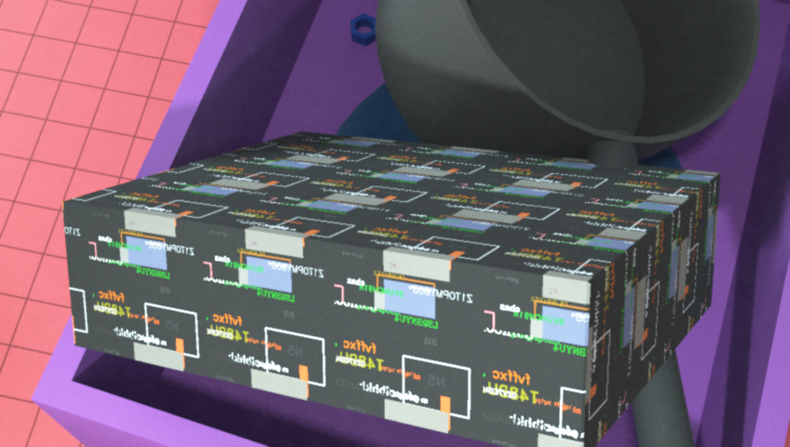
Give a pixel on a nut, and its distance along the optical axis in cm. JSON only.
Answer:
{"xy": [363, 22], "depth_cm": 66.9}

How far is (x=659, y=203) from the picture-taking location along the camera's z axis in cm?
42.7

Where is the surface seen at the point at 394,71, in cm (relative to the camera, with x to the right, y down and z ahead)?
(0.0, -7.6, 55.4)

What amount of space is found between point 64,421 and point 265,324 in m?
0.138

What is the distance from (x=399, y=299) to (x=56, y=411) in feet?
0.592

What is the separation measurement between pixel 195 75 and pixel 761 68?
34.3 cm

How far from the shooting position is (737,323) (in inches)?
21.83

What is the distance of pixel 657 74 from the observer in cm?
61.5

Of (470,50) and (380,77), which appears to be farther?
(380,77)

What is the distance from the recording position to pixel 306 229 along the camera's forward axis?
39.3 cm

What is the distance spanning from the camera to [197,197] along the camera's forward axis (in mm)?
440

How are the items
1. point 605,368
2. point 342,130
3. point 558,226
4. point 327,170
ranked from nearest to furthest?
1. point 605,368
2. point 558,226
3. point 327,170
4. point 342,130

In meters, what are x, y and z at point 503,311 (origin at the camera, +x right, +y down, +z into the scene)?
(0.034, 0.028, 0.351)

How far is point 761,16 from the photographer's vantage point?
2.215 feet

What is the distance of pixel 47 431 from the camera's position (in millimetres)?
574

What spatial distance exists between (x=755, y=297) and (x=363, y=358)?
0.777 ft

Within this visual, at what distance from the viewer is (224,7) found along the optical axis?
1.764 feet

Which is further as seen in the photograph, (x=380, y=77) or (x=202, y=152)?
(x=380, y=77)
